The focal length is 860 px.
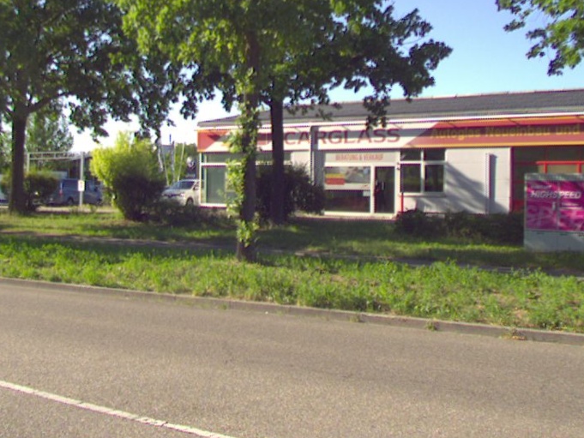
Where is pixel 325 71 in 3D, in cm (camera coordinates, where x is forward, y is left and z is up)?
(2146, -81, 358)

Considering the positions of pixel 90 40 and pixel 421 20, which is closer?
pixel 421 20

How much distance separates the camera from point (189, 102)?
27386mm

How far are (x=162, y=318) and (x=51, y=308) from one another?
1838mm

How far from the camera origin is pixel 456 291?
12674 millimetres

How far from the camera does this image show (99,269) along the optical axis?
15.1m

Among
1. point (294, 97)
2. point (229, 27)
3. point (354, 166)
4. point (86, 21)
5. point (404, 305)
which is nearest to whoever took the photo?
point (404, 305)

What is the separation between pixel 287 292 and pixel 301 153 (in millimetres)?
24911

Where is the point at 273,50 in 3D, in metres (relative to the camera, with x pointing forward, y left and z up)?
(17.41, 0.38, 3.36)

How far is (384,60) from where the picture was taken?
24074 mm

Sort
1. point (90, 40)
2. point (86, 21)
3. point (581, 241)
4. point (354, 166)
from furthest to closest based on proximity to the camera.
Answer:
1. point (354, 166)
2. point (90, 40)
3. point (86, 21)
4. point (581, 241)

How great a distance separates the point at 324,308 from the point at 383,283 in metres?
1.25

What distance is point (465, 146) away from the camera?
3339 centimetres

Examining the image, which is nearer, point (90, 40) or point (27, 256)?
point (27, 256)

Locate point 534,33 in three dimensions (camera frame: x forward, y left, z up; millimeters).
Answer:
(20258, -5494, 4137)

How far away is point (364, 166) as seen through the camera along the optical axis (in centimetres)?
3570

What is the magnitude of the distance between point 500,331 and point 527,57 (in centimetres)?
1111

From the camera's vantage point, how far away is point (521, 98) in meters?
38.2

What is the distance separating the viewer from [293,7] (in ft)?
46.0

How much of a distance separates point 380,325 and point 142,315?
308 cm

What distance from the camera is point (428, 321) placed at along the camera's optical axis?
11.0 m

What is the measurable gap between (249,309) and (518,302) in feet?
11.8

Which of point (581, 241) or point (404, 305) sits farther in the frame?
point (581, 241)
